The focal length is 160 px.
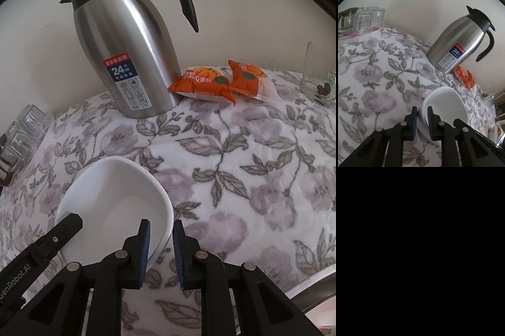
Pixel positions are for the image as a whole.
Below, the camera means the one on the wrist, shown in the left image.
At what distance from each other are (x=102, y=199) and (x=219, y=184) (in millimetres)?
127

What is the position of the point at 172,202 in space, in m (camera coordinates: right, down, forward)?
(0.005, 0.037, 0.171)

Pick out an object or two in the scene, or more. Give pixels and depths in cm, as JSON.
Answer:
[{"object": "white bowl", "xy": [114, 196], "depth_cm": 15.7}, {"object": "steel flask", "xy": [127, 57], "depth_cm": 15.9}, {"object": "flowered counter", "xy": [247, 160], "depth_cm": 17.2}]

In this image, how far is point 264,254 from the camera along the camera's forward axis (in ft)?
0.387

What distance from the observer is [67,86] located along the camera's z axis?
34.0 cm

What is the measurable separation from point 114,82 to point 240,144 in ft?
0.616

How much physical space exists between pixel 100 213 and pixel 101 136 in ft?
0.509

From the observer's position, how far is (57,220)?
0.124 meters

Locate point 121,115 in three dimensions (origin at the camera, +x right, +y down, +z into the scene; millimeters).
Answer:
(-84, -98, 275)

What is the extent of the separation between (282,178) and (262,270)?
0.104 meters

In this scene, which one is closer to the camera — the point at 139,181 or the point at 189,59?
the point at 139,181

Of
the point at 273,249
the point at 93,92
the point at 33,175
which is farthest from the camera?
the point at 93,92

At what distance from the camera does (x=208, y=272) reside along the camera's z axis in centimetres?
5.8

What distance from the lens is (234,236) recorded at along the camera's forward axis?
0.136 m

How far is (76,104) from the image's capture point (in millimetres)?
375

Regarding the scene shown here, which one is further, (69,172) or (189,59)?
(189,59)

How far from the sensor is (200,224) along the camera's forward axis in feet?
0.497

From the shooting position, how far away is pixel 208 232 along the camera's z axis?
0.146m
